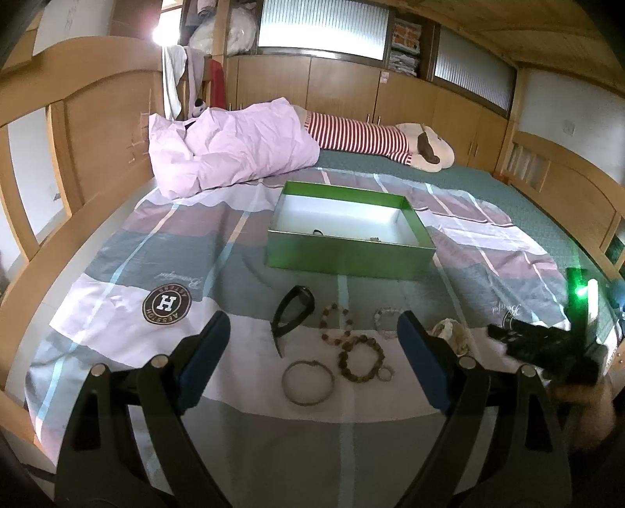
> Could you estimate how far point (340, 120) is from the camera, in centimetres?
104.5 cm
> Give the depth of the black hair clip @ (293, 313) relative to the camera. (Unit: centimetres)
32.6 cm
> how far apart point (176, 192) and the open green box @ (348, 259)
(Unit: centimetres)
45.9 cm
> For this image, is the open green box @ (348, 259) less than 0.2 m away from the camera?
no
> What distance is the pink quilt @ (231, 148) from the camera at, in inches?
24.0 in
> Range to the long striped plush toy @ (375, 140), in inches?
40.7 in
